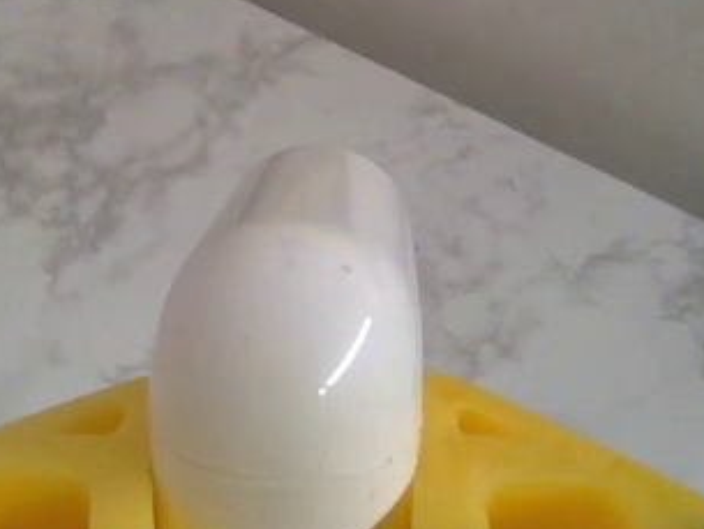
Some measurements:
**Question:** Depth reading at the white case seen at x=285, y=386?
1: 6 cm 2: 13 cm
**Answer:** 1

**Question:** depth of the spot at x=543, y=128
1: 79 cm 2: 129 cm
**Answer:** 1

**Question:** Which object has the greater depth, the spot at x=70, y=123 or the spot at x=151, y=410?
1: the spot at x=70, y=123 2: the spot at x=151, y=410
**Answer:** 1

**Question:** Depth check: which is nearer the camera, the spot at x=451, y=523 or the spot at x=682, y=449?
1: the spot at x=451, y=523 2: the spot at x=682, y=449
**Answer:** 1

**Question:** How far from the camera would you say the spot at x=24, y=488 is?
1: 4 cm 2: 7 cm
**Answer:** 2

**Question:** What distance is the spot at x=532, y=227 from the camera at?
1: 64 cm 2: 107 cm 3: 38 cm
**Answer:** 1

